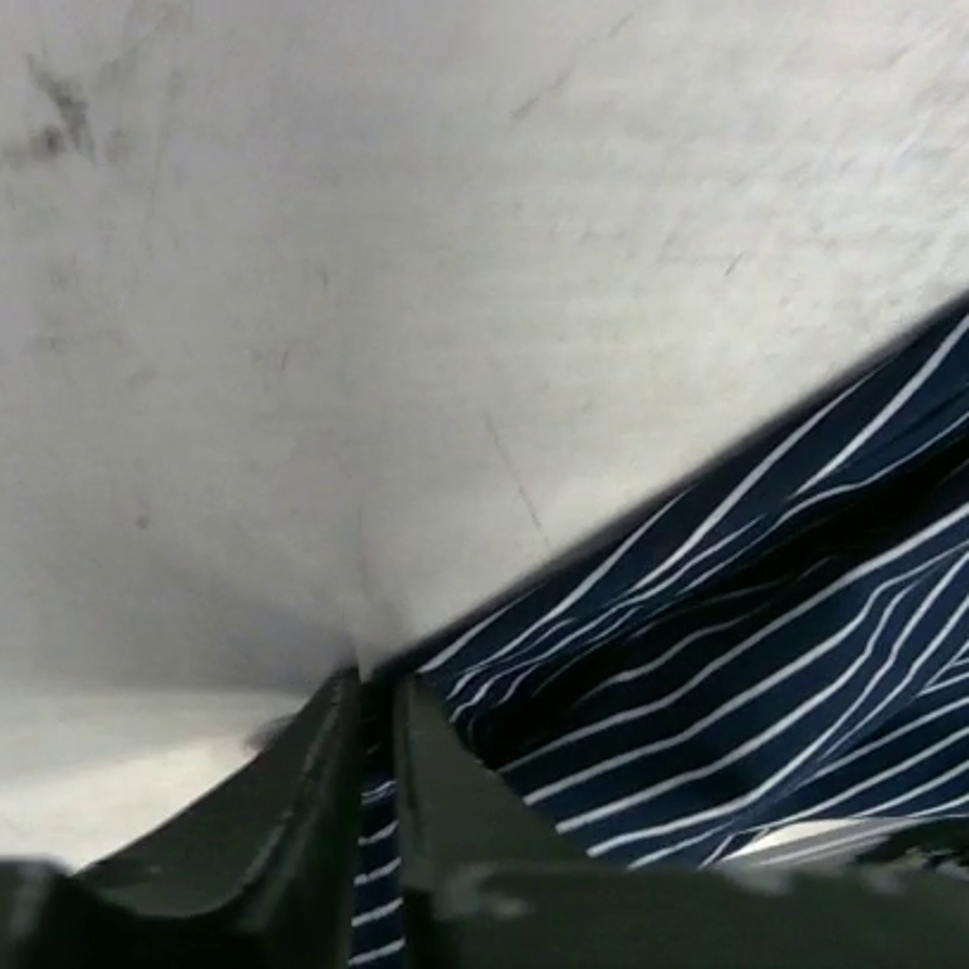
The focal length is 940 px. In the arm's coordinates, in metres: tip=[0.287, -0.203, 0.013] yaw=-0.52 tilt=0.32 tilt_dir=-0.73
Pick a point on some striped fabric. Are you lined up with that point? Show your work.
Striped fabric: pixel (906, 611)
Where the gripper would land: (379, 679)
Gap right in the picture ~ 0.082 m
Gap up in the picture ~ 0.010 m
Picture right, in the arm's axes = (cos(yaw), sin(yaw)) = (cos(-0.52), sin(-0.52)) = (0.868, -0.497)
Picture up, in the arm's axes = (-sin(yaw), cos(yaw)) = (0.497, 0.868)
Move = gap right * picture right + gap up * picture up = 0.082 * (0.868, -0.497) + 0.010 * (0.497, 0.868) = (0.076, -0.032) m
Target = tip + move = (0.287, -0.203) + (0.076, -0.032) = (0.363, -0.235) m
Length of the move = sqrt(0.076**2 + (-0.032)**2) = 0.082 m
Lined up (within 0.02 m)? 0.082 >= 0.02, so no
